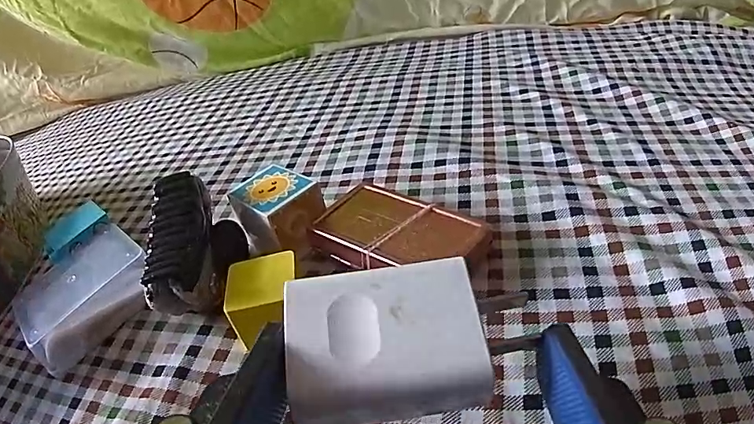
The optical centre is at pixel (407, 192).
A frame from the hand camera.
<question>Write the position of the black comb relative to the camera as x, y, z, in m, using the axes x right, y down, z forward.</question>
<answer>(-0.099, 0.013, 0.184)</answer>
<question>Can you work out the 3D position of the white charger relative to the camera? Please use x right, y down, z forward and give the numbers in m.</question>
<answer>(-0.007, 0.029, 0.107)</answer>
